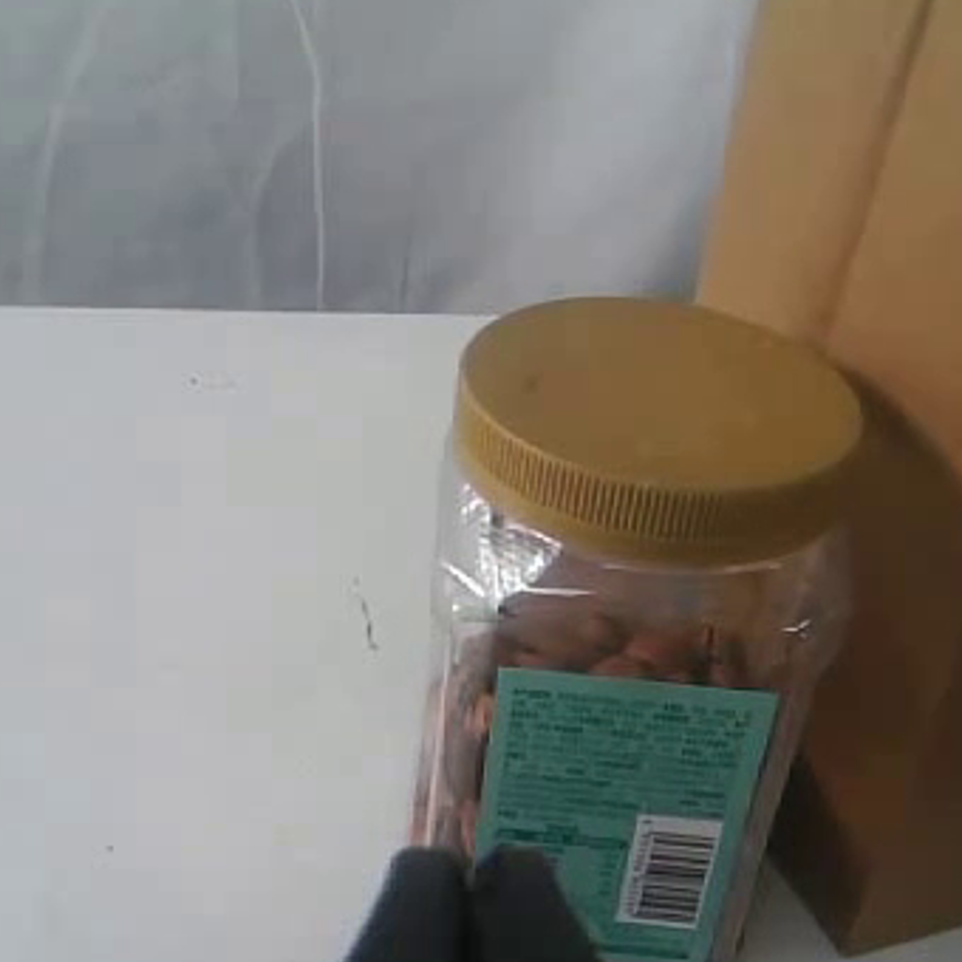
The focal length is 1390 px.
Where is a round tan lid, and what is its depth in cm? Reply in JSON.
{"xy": [638, 428], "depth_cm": 26.9}
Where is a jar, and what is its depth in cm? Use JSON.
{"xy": [638, 572], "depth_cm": 27.1}
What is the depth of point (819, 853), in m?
0.381
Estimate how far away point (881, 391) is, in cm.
32.6
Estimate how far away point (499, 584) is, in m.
0.287
